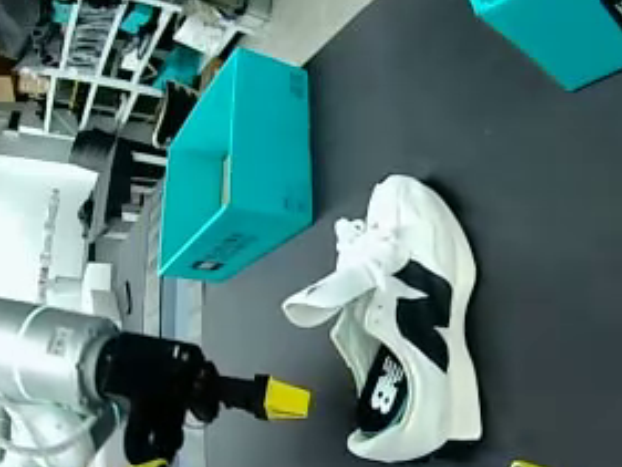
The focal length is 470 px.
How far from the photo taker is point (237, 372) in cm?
84.8

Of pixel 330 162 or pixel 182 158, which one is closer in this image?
pixel 330 162

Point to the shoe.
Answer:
(412, 322)

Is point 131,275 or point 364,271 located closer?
point 364,271

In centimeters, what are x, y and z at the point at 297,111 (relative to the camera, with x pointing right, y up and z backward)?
(-2.3, 20.2, -75.3)

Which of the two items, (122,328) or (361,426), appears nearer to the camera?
(361,426)

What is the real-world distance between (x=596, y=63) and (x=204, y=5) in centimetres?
334.9

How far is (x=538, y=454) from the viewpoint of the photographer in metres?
0.328

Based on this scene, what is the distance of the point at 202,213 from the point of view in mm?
1006

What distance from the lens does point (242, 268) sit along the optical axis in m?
0.887

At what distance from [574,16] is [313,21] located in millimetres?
2560

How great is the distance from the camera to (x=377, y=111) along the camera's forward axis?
0.611 metres

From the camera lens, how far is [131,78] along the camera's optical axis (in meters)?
3.970

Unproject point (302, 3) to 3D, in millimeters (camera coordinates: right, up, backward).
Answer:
(-77, 1505, -2768)

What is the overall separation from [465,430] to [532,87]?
1.096ft

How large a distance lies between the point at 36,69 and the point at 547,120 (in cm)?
422.5

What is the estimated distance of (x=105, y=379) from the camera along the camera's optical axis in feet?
1.212

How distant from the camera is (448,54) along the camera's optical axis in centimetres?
51.2
